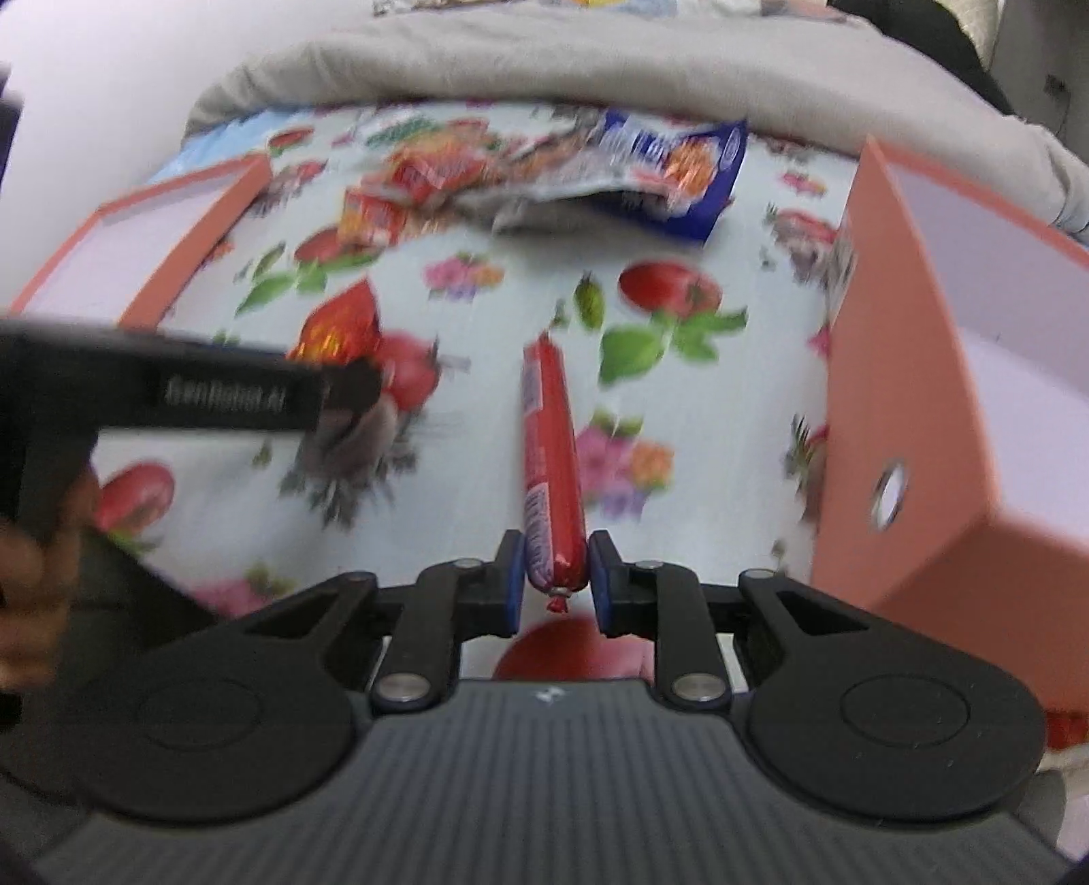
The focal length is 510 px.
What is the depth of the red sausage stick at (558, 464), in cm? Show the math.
Physical size ≈ 1.8 cm
Endpoints: (523, 468), (578, 463)
Apparent size = √((578 - 523)² + (468 - 463)²) = 55 px
Distance = focal length × physical size / apparent size = 510 × 1.8 / 55 = 16.7 cm
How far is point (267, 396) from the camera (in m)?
0.115
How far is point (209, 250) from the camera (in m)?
0.354
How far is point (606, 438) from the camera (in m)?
0.241
